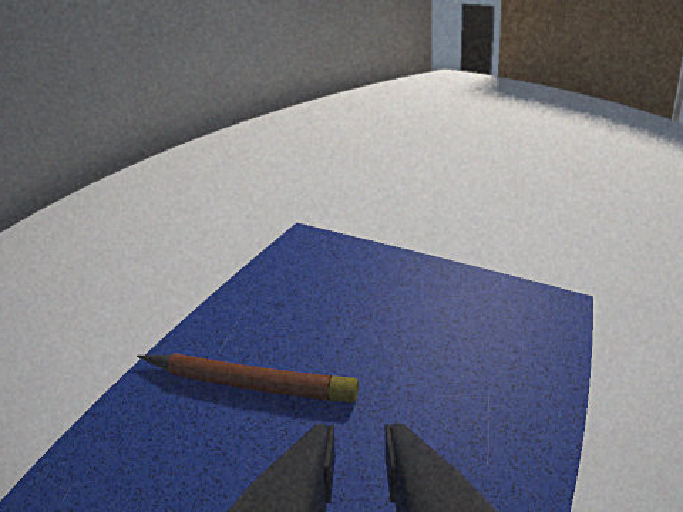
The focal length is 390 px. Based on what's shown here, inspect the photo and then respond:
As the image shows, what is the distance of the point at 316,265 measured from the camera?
282 millimetres

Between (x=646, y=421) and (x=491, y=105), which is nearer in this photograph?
(x=646, y=421)

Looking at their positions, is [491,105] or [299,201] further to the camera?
[491,105]

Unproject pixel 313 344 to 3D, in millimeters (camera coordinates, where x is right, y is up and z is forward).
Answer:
(-16, -51, 219)

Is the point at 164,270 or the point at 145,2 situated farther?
the point at 145,2

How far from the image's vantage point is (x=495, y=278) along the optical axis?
9.98 inches

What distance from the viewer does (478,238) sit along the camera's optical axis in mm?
298

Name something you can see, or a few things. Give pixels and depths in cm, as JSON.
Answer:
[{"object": "marker", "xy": [258, 377], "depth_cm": 18.7}]

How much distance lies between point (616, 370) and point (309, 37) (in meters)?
0.807

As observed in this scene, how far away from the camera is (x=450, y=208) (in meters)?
0.341

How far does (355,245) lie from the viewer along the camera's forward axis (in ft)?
0.981

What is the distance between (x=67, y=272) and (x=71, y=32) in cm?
38.4

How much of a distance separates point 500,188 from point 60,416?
41.6 centimetres

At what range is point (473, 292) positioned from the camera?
0.800ft

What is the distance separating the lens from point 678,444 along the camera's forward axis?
5.11 inches

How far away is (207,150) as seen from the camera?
0.537 metres

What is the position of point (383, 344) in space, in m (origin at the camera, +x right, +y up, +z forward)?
(0.023, -0.050, 0.214)

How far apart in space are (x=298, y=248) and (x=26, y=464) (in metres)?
0.246
